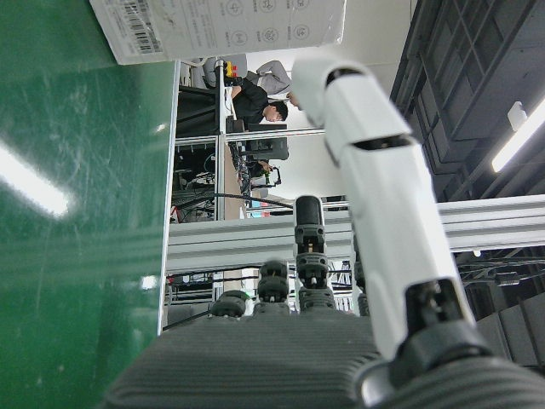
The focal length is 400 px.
(1) Which sits closer to the camera, the spot at (408, 372) or the spot at (101, 198), in this frame?
(A) the spot at (101, 198) (B) the spot at (408, 372)
Solution: (B)
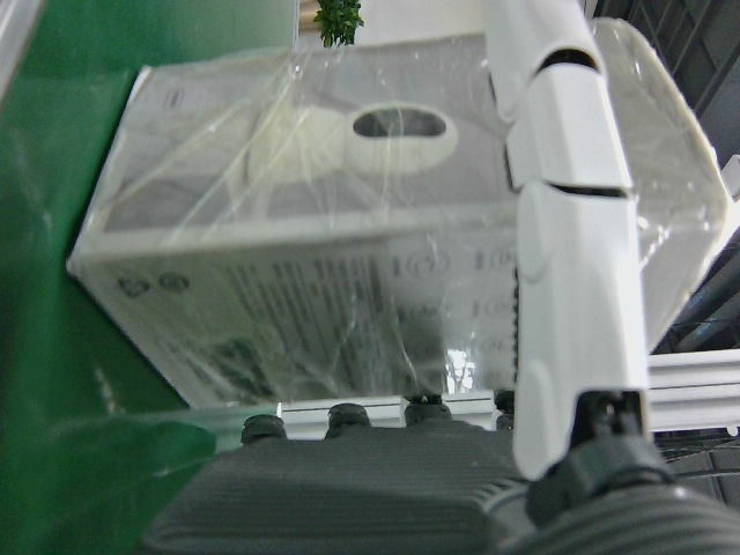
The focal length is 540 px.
(2) Which sits closer to the camera, the spot at (500, 356) or the spot at (141, 204), in this frame?
(A) the spot at (141, 204) (B) the spot at (500, 356)
Solution: (A)
